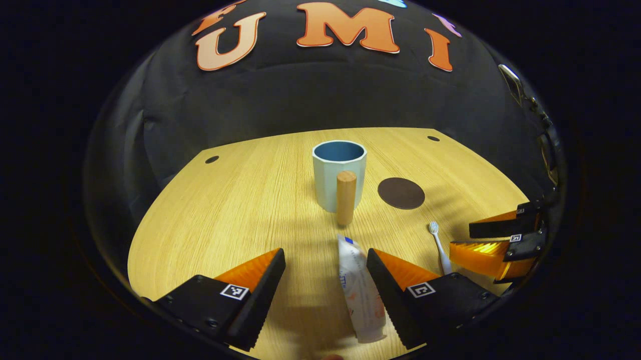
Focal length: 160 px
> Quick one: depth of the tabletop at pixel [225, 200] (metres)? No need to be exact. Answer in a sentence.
The tabletop at pixel [225, 200] lies at roughly 0.28 m from the camera.
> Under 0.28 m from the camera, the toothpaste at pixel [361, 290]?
Yes.
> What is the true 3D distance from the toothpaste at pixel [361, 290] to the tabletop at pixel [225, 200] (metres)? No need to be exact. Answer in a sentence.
In the real scene, the toothpaste at pixel [361, 290] and the tabletop at pixel [225, 200] are separated by 0.30 m, point to point.
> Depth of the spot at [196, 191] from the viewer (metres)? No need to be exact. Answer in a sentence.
The spot at [196, 191] sits 0.31 m from the camera.
